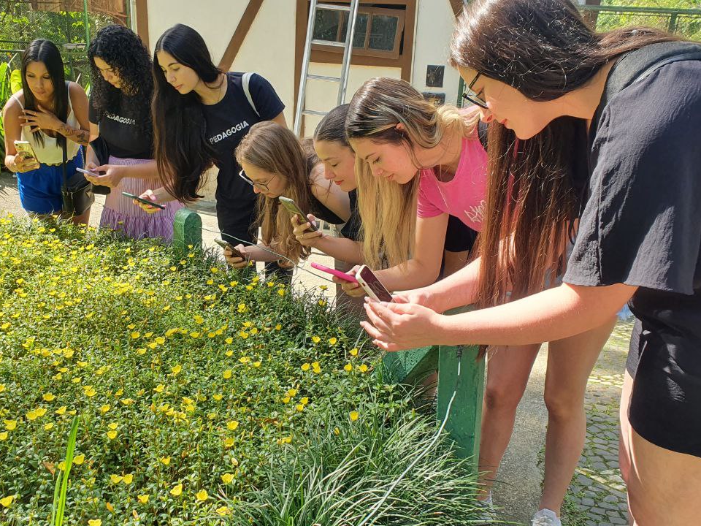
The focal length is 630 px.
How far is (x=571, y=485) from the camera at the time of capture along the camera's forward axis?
2491mm

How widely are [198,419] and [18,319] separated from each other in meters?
1.08

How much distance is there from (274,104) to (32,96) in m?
1.51

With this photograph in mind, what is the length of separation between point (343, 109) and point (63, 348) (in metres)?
1.36

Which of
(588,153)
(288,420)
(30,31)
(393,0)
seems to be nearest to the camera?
(588,153)

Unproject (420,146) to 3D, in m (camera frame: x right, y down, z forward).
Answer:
(0.22, -0.37, 2.03)

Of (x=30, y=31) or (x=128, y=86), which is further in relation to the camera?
(x=30, y=31)

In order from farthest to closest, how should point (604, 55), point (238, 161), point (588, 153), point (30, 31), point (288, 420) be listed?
point (30, 31)
point (238, 161)
point (288, 420)
point (588, 153)
point (604, 55)

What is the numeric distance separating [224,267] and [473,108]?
51.2 inches

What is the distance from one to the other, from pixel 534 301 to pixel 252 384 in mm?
1019

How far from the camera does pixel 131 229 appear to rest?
11.4 ft

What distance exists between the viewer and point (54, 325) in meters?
2.33

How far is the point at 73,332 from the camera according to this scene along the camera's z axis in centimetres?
225

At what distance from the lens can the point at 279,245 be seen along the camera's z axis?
9.08 feet

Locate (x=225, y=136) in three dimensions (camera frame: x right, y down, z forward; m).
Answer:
(-0.61, -0.61, 3.03)

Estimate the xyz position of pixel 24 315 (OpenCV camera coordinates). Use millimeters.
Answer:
(-1263, 202, 2392)

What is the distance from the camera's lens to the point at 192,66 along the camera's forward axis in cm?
290

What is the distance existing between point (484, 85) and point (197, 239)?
6.60ft

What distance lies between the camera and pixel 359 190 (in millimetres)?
2280

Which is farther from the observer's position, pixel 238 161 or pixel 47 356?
pixel 238 161

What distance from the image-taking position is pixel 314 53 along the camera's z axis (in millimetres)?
6232

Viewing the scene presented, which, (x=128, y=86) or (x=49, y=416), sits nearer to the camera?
(x=49, y=416)

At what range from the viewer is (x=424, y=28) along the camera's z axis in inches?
239
